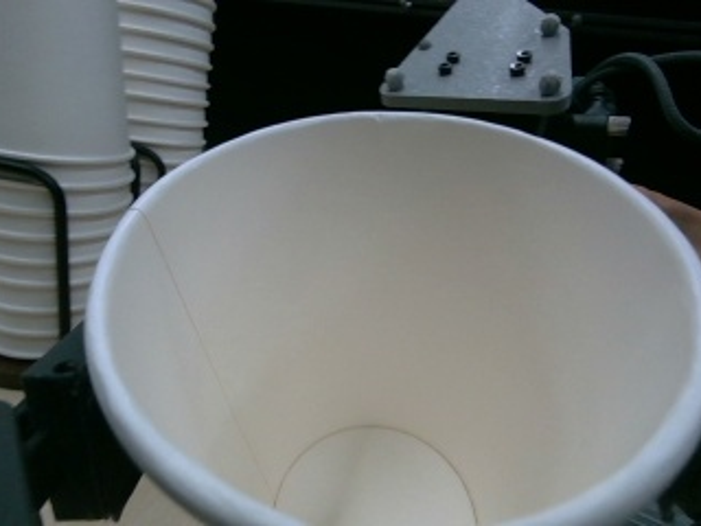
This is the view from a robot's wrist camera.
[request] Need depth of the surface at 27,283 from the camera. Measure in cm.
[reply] 25.4cm.
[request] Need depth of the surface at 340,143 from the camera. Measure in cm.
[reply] 11.7cm.
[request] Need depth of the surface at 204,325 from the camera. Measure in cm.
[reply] 9.8cm.
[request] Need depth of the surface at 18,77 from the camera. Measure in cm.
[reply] 22.6cm.
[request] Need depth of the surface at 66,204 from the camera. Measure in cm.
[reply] 24.7cm.
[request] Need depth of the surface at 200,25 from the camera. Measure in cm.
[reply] 32.8cm.
